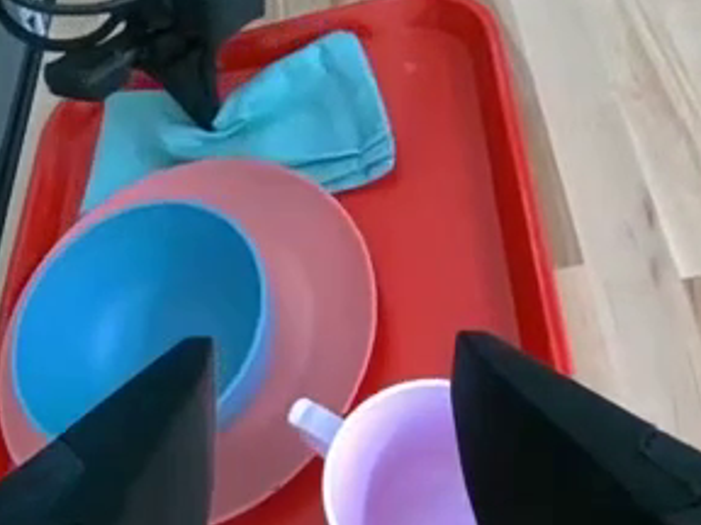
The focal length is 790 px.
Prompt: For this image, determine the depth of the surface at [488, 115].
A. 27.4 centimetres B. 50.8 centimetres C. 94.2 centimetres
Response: B.

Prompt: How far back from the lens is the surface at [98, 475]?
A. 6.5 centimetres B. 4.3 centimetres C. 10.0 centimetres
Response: A.

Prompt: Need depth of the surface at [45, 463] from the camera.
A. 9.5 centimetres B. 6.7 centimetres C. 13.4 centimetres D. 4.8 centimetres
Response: B.

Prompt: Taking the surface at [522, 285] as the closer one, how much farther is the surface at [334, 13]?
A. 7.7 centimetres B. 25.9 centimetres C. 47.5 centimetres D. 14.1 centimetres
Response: D.

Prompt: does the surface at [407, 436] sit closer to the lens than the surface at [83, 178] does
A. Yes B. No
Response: A.

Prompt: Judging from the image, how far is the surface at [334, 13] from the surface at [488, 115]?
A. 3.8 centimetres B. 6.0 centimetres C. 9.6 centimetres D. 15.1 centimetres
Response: D.

